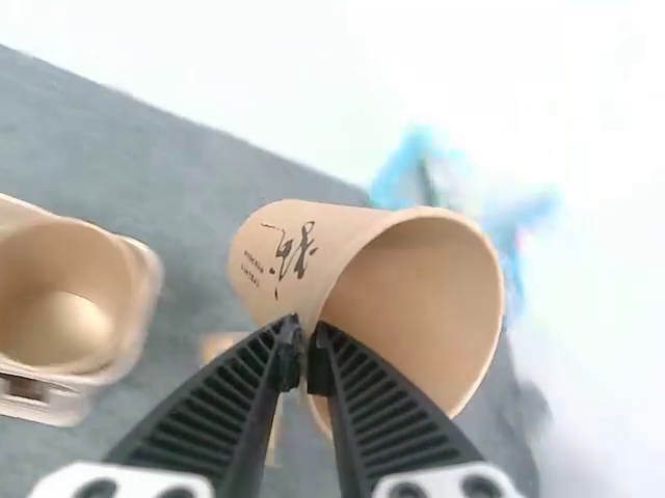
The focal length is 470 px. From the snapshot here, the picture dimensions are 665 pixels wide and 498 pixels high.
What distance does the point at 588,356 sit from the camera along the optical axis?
0.549 m

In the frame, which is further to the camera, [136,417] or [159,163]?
[159,163]

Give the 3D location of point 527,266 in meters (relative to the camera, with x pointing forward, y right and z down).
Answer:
(0.618, 0.243, 0.022)

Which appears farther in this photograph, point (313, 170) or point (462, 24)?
point (313, 170)

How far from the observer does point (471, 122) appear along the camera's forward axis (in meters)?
0.537

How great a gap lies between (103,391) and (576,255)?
518mm

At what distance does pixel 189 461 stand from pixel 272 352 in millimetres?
36

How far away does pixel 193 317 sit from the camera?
40.2cm

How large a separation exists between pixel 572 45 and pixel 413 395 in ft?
1.605

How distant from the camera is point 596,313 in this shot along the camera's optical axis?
1.787 feet

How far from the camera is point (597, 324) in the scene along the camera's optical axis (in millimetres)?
543

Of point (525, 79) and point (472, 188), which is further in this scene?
point (472, 188)

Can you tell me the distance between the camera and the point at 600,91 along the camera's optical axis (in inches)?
20.08

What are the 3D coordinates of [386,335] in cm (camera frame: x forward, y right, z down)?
(19.0, 1.7, 3.5)

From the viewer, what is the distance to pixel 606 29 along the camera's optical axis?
0.461 m

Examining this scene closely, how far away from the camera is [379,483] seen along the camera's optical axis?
80mm

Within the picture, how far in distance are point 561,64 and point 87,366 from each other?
0.499 m

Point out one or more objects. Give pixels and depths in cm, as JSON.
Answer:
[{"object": "held cup", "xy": [365, 281], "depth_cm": 19.9}]
